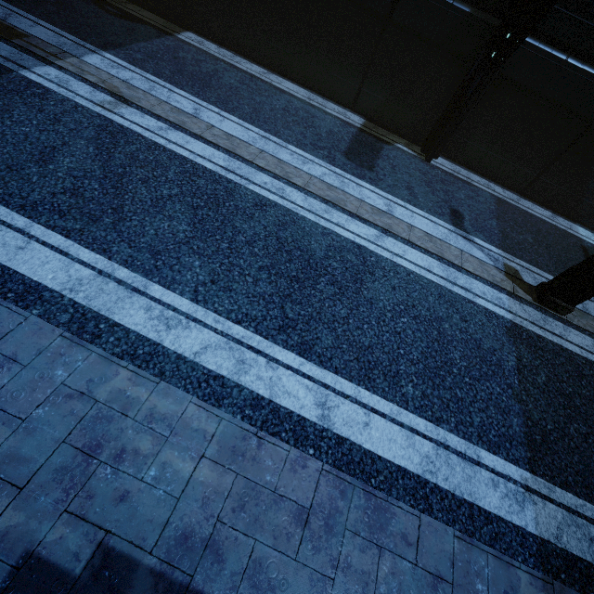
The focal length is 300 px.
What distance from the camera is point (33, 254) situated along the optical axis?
151 inches

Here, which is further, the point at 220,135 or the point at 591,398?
the point at 220,135

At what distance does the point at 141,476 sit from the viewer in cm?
288

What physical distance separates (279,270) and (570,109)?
888 cm

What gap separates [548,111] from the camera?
7.88 meters

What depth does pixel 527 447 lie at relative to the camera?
168 inches

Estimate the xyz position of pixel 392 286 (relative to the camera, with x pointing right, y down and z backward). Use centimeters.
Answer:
(173, -19, -539)

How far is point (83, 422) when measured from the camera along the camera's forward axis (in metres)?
2.99

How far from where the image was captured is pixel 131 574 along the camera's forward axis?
249 centimetres

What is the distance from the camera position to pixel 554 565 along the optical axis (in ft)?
11.4

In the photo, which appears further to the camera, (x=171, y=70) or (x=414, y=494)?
(x=171, y=70)

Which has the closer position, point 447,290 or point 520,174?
point 447,290

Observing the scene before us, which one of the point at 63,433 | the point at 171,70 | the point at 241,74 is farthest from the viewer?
the point at 241,74

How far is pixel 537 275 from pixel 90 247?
9.03 metres

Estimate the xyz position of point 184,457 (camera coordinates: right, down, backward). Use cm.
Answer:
(-116, 165, -306)

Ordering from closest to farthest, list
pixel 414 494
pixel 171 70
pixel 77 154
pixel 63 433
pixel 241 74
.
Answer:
pixel 63 433 < pixel 414 494 < pixel 77 154 < pixel 171 70 < pixel 241 74

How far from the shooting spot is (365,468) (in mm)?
3492

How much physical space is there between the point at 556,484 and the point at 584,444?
1061 mm

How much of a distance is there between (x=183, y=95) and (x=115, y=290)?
5794 millimetres

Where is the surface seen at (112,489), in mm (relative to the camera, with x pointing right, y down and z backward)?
(-1714, 1792, -2764)

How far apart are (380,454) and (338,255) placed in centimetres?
325

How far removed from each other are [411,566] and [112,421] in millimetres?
3431

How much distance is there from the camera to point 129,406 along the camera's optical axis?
3.18m
